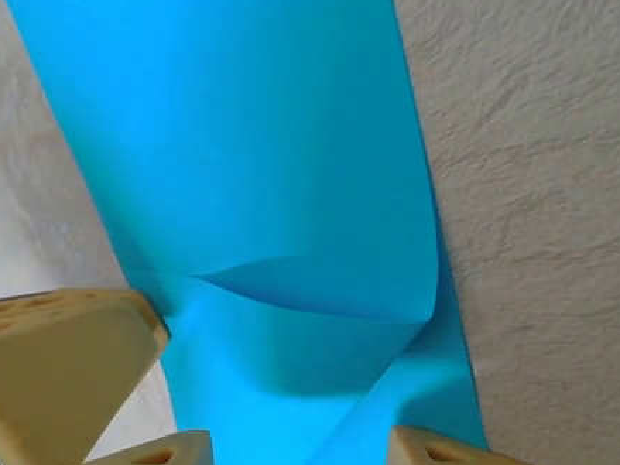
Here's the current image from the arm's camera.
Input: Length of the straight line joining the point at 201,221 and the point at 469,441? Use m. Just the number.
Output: 0.062
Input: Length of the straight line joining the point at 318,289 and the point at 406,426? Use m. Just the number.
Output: 0.026
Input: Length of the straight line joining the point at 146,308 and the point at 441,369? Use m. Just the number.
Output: 0.079
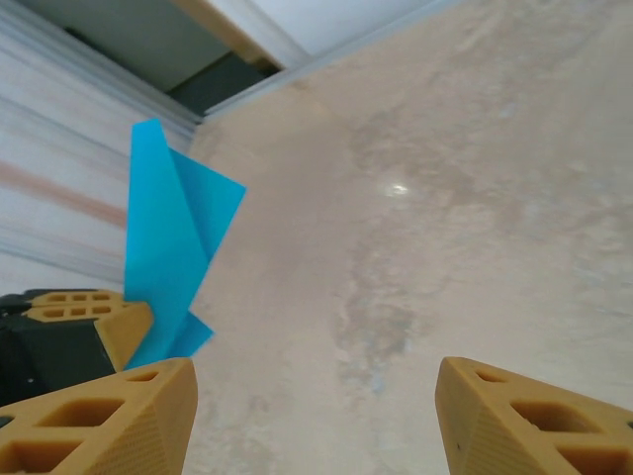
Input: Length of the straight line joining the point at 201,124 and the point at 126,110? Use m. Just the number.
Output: 0.143
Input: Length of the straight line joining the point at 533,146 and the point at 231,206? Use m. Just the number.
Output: 0.239
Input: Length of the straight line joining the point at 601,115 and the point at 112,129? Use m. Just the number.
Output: 0.758
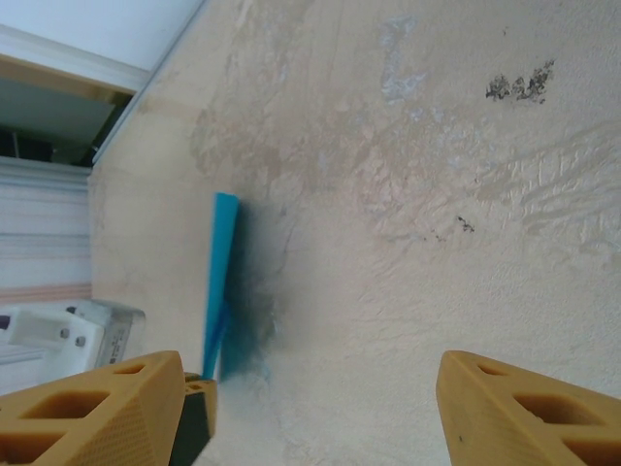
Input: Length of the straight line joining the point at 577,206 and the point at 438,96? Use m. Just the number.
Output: 0.096
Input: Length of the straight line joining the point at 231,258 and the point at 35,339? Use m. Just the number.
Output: 0.180
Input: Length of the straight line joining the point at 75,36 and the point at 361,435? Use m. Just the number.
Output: 0.646
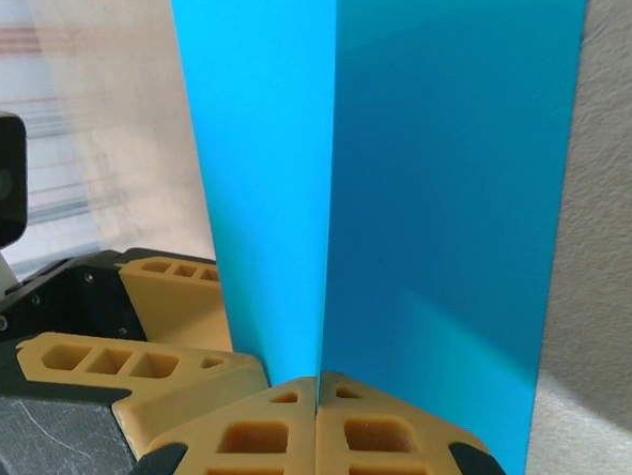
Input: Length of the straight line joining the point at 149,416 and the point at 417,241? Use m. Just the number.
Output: 0.072
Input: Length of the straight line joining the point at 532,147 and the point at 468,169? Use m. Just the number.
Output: 0.011
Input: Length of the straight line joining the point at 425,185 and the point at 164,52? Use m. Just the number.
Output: 0.167
